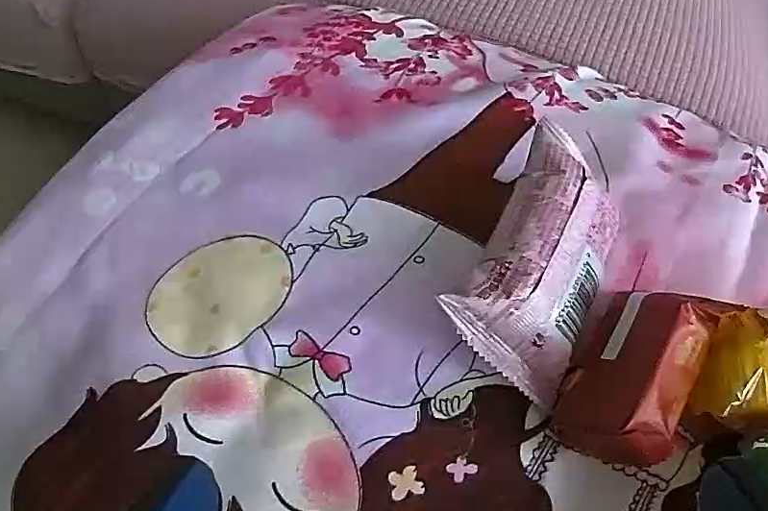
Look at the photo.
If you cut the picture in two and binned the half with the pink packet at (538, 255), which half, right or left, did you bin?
right

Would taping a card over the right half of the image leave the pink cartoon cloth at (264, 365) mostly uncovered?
yes

